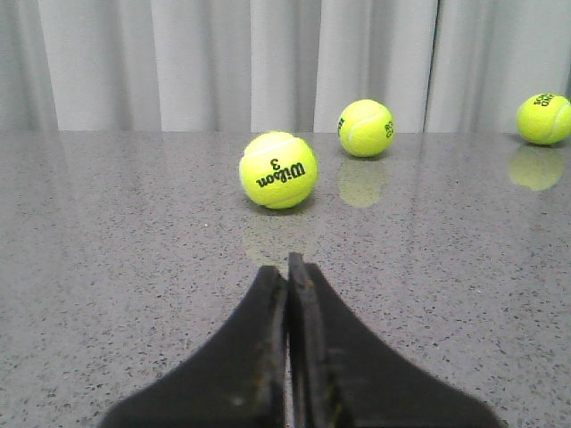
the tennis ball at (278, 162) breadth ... 7cm
